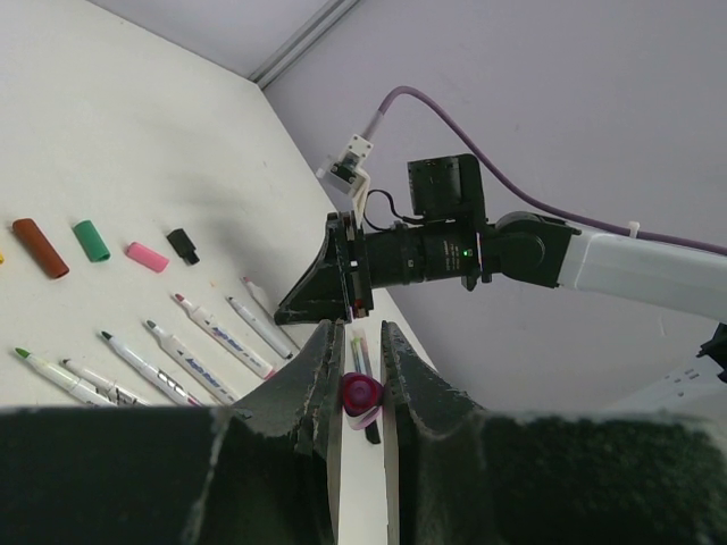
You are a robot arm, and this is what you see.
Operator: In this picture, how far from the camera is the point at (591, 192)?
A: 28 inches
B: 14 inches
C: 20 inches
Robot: A: 28 inches
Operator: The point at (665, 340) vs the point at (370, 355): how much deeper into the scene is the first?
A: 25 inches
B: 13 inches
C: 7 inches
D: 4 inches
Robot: D: 4 inches
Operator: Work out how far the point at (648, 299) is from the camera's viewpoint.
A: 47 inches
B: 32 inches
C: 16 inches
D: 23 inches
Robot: C: 16 inches
